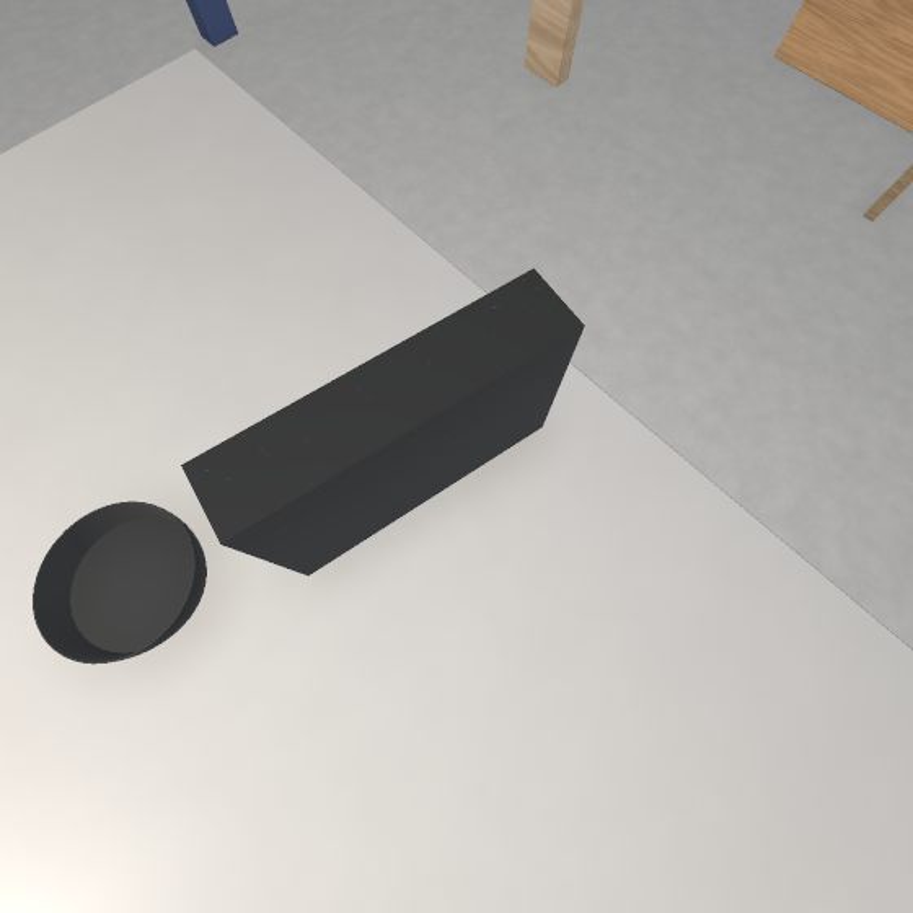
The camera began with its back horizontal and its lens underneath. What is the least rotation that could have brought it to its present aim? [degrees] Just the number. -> 20
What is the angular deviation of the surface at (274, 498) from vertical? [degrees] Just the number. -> 89
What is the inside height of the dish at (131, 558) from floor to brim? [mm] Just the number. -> 27
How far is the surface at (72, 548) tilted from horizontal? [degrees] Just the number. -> 79
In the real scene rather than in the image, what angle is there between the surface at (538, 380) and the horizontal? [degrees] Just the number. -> 90
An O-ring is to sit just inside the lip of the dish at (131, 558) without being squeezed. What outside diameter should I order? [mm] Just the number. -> 112
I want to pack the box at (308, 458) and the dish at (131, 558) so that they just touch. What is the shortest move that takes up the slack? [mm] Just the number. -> 55
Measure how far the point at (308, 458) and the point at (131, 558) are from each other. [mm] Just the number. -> 233
